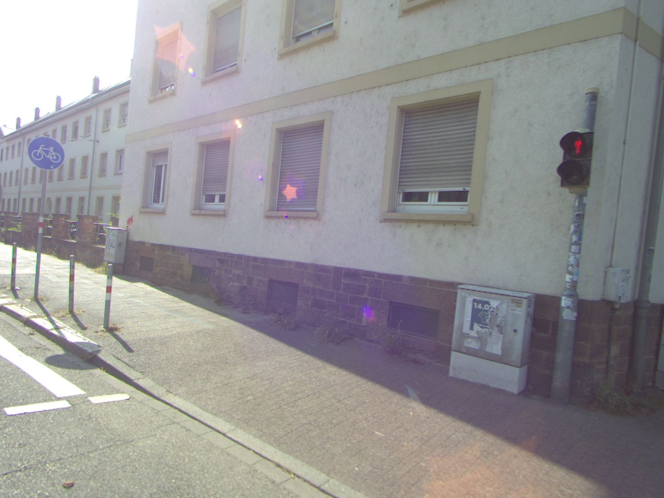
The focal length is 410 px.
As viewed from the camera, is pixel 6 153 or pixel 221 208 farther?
pixel 6 153

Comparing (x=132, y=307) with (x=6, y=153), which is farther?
(x=6, y=153)

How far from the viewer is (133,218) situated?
38.1 ft

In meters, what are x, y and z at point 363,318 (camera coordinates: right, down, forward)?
(0.48, 1.03, 6.35)

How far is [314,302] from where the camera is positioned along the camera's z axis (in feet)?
23.0

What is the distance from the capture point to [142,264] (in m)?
11.1

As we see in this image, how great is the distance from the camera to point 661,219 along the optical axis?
17.3 feet

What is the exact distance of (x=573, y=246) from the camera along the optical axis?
179 inches

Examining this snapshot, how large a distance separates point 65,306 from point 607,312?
25.9 ft

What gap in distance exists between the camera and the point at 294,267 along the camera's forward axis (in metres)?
7.36

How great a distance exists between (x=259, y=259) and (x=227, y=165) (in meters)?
2.54

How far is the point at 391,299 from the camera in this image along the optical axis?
19.9 ft

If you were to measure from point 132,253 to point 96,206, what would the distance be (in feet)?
67.4

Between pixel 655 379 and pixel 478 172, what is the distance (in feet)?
11.0

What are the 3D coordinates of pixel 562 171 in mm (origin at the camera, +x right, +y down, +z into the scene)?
(2434, -786, 4491)

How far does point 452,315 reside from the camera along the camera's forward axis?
546 centimetres

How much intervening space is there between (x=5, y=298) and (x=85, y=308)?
1869 millimetres

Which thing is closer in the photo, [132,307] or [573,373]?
[573,373]

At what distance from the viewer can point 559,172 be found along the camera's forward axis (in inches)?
192

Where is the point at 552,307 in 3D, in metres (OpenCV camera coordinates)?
(2.49, 0.64, 4.76)

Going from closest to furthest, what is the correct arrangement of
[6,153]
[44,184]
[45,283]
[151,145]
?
[45,283] → [151,145] → [44,184] → [6,153]

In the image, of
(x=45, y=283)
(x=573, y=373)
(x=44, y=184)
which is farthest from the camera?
(x=44, y=184)

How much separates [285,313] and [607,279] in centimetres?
479
